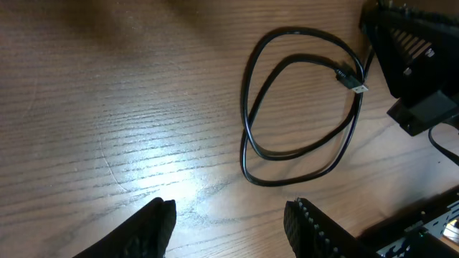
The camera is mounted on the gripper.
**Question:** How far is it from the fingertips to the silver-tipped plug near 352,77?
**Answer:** About 8.0 inches.

